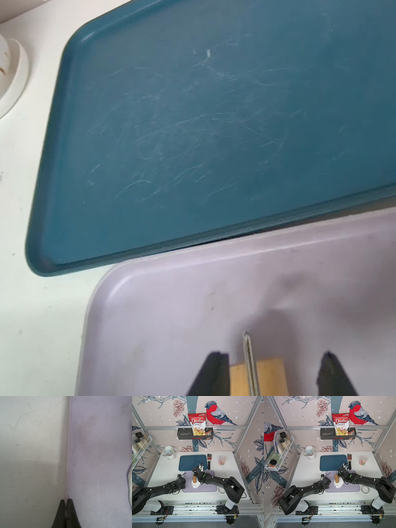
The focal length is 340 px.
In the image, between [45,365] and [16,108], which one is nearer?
[45,365]

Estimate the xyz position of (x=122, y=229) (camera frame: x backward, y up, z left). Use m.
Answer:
(-0.292, -0.023, 0.056)

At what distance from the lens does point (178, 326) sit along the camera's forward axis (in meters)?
0.241

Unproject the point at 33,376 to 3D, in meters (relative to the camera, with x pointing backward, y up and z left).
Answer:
(-0.296, -0.124, 0.118)

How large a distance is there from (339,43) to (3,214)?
354 mm

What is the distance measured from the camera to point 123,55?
37.0 cm

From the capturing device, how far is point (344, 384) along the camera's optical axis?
69mm

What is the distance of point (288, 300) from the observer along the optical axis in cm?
20.6

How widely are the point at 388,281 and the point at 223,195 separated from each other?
0.125 meters

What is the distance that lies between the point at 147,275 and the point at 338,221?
0.144m

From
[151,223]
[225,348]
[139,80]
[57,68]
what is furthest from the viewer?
[57,68]

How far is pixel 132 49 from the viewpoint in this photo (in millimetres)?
365

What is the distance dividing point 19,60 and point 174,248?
1.061 feet

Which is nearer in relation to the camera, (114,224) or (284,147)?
(284,147)

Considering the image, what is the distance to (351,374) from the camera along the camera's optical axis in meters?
0.176

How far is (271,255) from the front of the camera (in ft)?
0.721

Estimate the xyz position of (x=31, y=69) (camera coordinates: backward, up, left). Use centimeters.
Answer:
(-46.2, 15.0, 19.8)

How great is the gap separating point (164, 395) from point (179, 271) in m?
0.072

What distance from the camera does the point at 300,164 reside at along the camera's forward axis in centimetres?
22.7

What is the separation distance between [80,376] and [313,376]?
16.4cm

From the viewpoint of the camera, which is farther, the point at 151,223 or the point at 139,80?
the point at 139,80

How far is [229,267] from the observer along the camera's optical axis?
0.765 ft

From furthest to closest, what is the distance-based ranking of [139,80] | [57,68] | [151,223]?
[57,68], [139,80], [151,223]
